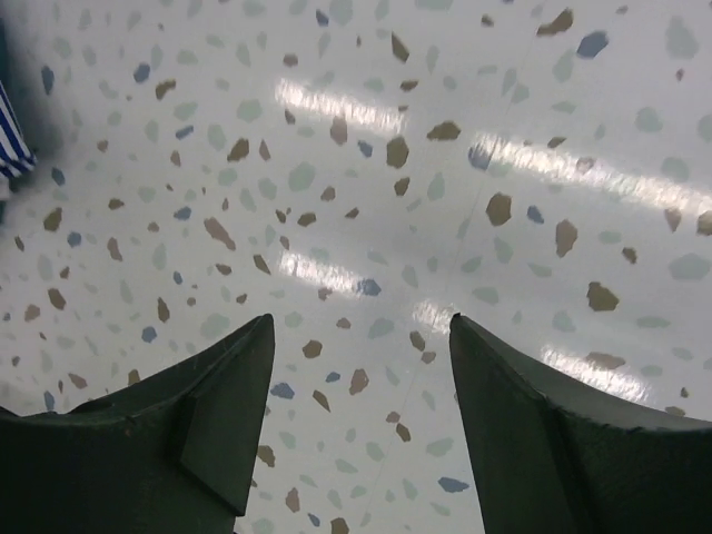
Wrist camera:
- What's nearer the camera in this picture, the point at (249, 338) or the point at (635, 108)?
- the point at (249, 338)
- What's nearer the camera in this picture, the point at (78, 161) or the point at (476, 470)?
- the point at (476, 470)
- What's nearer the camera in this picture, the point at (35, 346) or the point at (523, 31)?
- the point at (523, 31)
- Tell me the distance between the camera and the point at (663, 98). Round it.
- 23 cm
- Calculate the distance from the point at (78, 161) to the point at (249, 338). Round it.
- 31 cm
